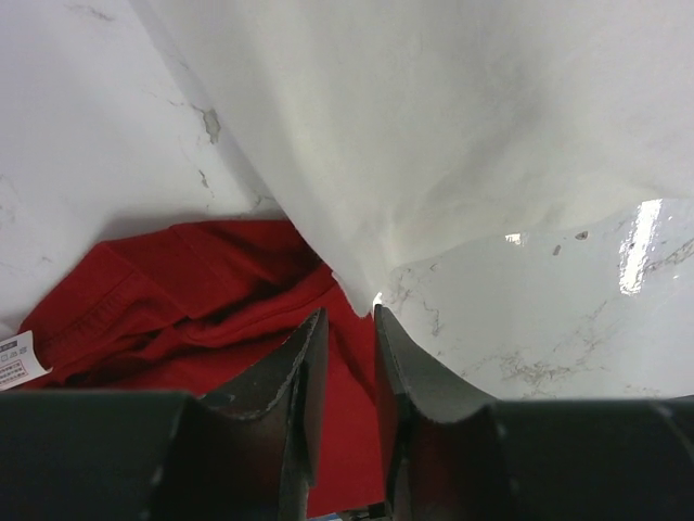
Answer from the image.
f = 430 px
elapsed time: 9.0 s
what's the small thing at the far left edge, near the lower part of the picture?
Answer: it's a white tag with some dark printing on it.
Find the depth of the crumpled red cloth t-shirt at (183, 292).
Answer: Approximately 161 mm
How much distance lies between the spot at pixel (177, 192) and the crumpled red cloth t-shirt at (183, 292), point to point?
Answer: Approximately 37 mm
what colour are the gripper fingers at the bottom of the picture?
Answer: black or dark grey
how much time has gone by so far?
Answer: 9.0 seconds have gone by.
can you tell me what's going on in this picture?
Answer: a dark two-fingered gripper is over a shiny white marbled surface, at the corner of a cream cloth, with a crumpled red cloth next to it.
